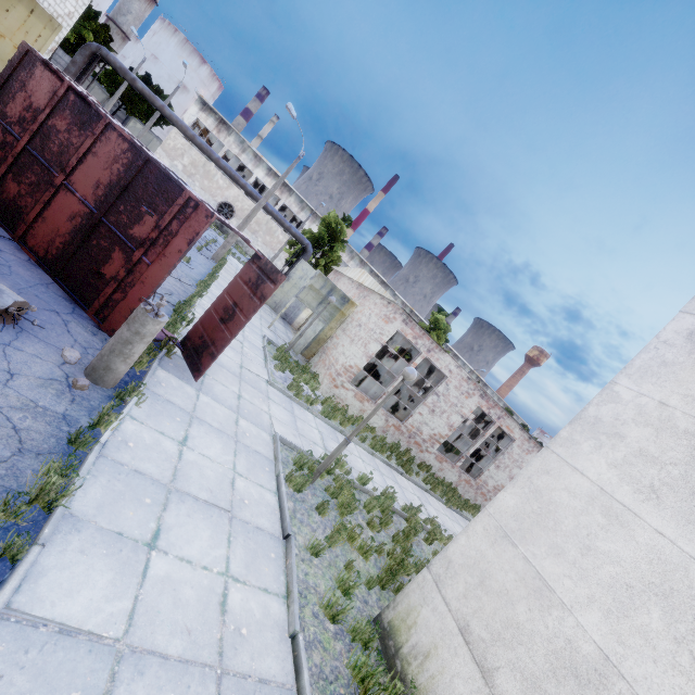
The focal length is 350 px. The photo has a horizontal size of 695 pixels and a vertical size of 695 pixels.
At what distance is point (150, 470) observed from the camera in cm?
481

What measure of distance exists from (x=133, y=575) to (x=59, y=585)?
668mm

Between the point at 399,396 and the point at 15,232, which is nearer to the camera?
the point at 15,232

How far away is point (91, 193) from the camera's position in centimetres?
674

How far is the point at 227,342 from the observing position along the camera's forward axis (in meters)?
7.50

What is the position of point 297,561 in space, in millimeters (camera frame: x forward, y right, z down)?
(5465, -794, 3373)

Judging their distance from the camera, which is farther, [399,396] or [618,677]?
[399,396]

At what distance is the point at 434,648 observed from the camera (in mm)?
4746

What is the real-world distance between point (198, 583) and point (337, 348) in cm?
1289

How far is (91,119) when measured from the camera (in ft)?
22.2

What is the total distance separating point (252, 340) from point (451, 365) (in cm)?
903

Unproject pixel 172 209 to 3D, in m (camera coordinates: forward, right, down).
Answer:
(6.46, -3.26, -2.57)

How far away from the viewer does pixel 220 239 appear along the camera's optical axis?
36875 millimetres

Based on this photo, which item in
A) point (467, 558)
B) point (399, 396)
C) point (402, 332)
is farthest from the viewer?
point (399, 396)

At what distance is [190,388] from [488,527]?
615 cm

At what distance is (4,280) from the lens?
5.83 metres

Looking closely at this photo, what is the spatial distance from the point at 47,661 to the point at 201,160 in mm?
46068

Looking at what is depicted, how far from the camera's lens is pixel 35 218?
6.89 metres

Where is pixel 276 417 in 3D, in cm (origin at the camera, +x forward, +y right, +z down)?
(945, -193, 191)

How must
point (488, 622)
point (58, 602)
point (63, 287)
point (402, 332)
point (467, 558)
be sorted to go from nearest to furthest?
point (58, 602) → point (488, 622) → point (467, 558) → point (63, 287) → point (402, 332)

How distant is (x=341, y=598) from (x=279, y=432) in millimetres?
3960

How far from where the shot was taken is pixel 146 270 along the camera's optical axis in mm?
6520
